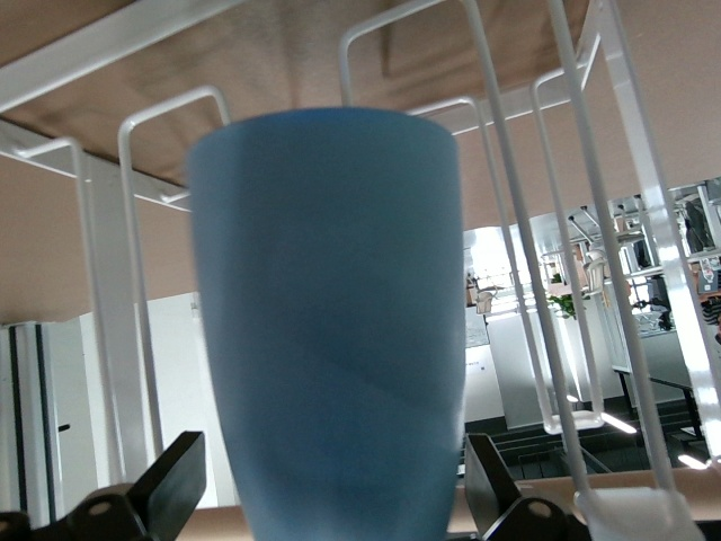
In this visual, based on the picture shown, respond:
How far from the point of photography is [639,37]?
0.190 metres

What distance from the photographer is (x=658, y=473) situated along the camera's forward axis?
10.9cm

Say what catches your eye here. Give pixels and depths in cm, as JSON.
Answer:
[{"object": "cup", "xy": [331, 327], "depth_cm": 10.0}]

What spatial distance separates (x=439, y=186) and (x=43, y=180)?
0.675ft

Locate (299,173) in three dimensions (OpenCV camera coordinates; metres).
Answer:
(-0.014, -0.022, 0.096)

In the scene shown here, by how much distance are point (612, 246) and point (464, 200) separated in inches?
11.38

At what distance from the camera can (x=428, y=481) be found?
4.41 inches

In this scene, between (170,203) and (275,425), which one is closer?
(275,425)

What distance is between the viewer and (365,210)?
9.9 cm

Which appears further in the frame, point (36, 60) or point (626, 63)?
point (626, 63)

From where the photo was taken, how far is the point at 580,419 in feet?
0.569

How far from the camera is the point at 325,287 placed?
99 mm

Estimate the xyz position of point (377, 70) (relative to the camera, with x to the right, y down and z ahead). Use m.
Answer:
(0.006, -0.084, 0.178)

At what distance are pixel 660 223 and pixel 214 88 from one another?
0.549 ft

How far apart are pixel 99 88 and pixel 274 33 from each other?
6.6 centimetres

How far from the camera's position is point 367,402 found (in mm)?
103

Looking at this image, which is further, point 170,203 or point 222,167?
point 170,203

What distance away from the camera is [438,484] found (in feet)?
0.379
